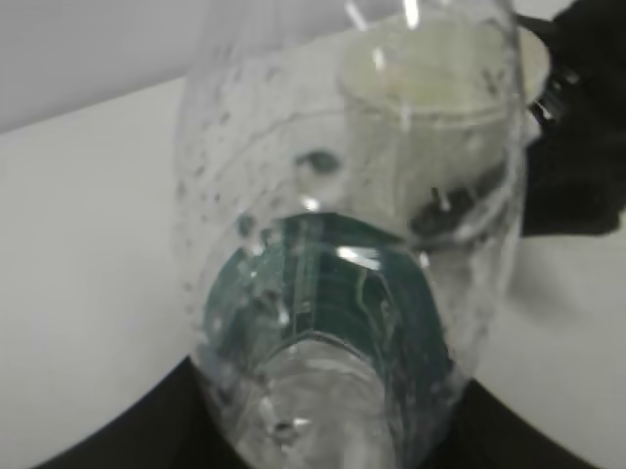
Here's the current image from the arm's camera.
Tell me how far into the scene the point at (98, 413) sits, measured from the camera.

Approximately 18.7 cm.

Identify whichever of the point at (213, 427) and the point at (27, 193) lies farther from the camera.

The point at (27, 193).

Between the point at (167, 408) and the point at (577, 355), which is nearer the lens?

The point at (167, 408).

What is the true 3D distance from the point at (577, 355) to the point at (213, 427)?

Approximately 17.1 cm.

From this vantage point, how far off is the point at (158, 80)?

Approximately 43.5 cm.

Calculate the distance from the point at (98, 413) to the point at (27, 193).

Approximately 19.2 cm.

